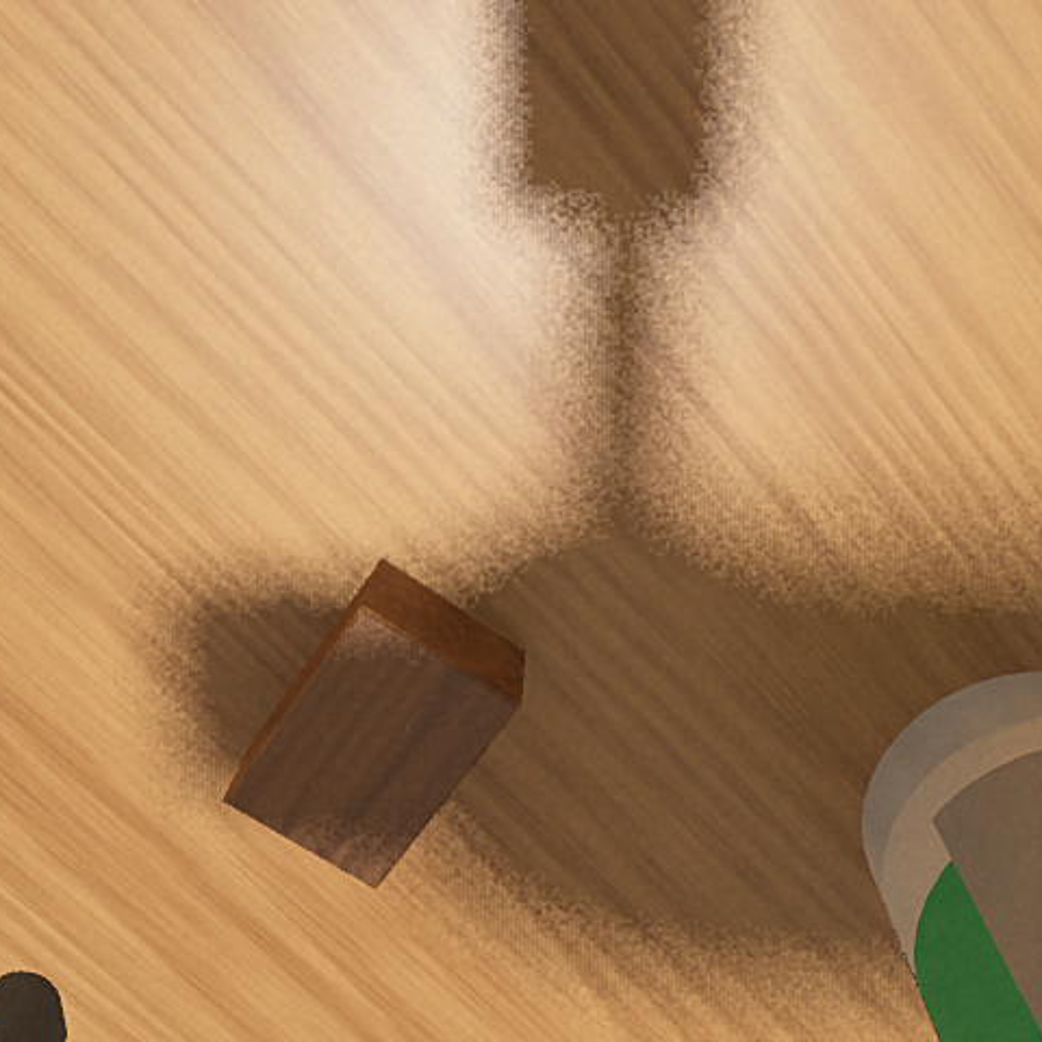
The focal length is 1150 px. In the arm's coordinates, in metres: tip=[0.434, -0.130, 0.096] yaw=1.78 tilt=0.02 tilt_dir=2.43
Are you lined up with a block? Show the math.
Block: pixel (380, 726)
Spot straight below the gripper: (577, 574)
Offset right in the picture ≈ -0.032 m
Offset up in the picture ≈ -0.018 m
Picture right, in the arm's axes = (cos(yaw), sin(yaw)) = (cos(1.78), sin(1.78)) = (-0.208, 0.978)
Picture up, in the arm's axes = (-sin(yaw), cos(yaw)) = (-0.978, -0.208)
Move = offset right * picture right + offset up * picture up = -0.032 * (-0.208, 0.978) + (-0.018) * (-0.978, -0.208) = (0.024, -0.028) m
Target = tip + move = (0.434, -0.130) + (0.024, -0.028) = (0.458, -0.158) m
Length of the move = sqrt(0.024^2 + (-0.028)^2) = 0.037 m
Lined up (within 0.02 m)? 0.037 >= 0.02, so no
